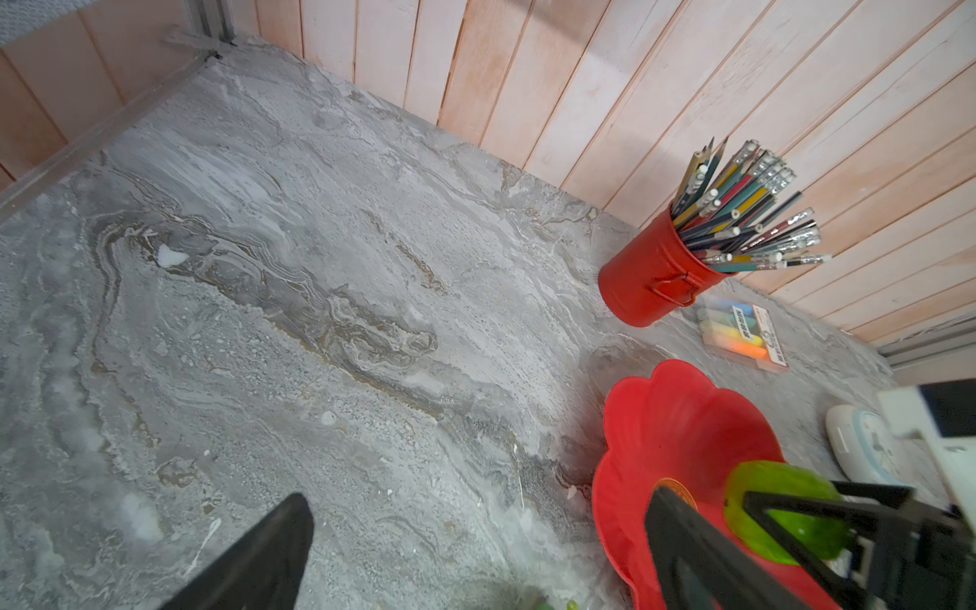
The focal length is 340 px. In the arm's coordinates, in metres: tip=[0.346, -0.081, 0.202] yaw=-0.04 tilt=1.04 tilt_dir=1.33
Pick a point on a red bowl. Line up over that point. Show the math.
Red bowl: at (682, 428)
Where the gripper would land: (388, 526)
Gap right in the image ≈ 0.295 m
Gap up in the image ≈ 0.083 m
Image right, in the arm's axes = (cos(yaw), sin(yaw)) = (cos(-0.04), sin(-0.04)) = (0.999, -0.040)
Image up, in the arm's axes = (-sin(yaw), cos(yaw)) = (0.040, 0.999)
Move = gap right × image right + gap up × image up = 0.295 × (0.999, -0.040) + 0.083 × (0.040, 0.999) = (0.298, 0.071) m
New position = tip + move = (0.346, -0.081) + (0.298, 0.071) = (0.644, -0.010) m
Length of the move = √(0.298² + 0.071²) = 0.306 m
Lined up before the move (within 0.02 m)? 0.306 ≥ 0.02, so no
